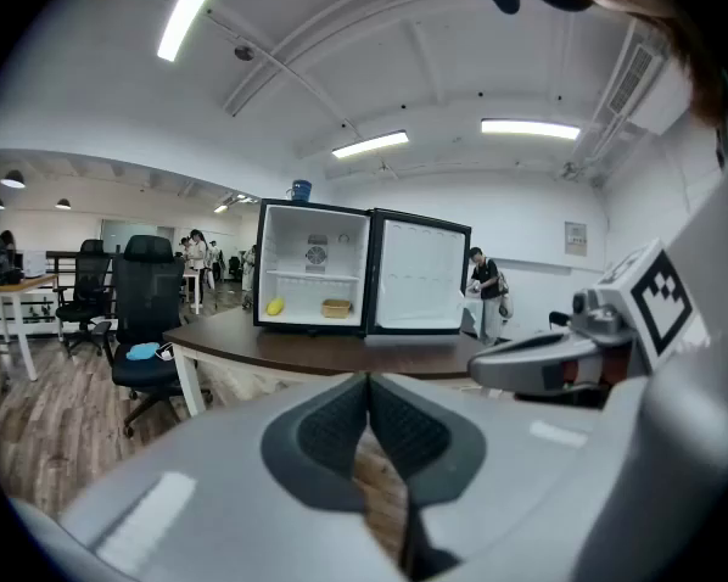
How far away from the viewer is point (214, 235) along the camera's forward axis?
13.807ft

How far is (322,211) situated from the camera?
24.34 inches

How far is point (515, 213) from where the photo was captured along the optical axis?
2.525m

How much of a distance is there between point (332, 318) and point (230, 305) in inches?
153.07

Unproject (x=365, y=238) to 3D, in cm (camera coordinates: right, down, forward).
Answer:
(0.7, -20.1, 67.7)

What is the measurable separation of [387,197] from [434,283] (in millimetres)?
3594

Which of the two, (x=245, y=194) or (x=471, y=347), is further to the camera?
(x=245, y=194)

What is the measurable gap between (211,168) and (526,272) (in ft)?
17.378

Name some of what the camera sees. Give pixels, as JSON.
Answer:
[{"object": "person", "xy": [487, 291]}, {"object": "container", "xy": [336, 307]}]

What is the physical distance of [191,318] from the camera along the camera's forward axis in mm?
2466

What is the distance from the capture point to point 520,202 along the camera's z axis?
8.051 ft

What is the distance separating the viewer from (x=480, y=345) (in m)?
0.672

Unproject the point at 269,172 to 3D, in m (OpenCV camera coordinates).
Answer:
(-1.777, -2.226, 2.838)

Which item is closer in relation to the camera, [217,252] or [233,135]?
[233,135]

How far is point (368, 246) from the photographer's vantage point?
0.679m

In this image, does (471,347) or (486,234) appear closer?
(471,347)

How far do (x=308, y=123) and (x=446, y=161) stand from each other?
8.293 feet

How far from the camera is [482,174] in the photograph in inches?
107.42
